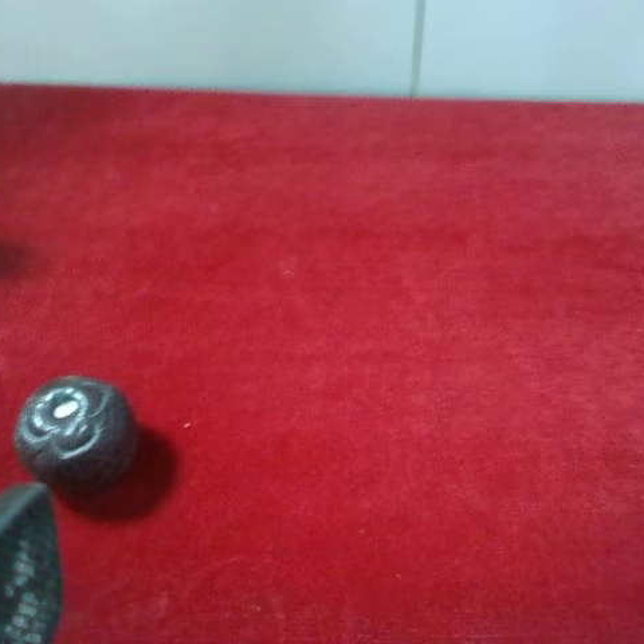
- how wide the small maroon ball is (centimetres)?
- 5.7 cm
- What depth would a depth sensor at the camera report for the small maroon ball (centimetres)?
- 39.8 cm
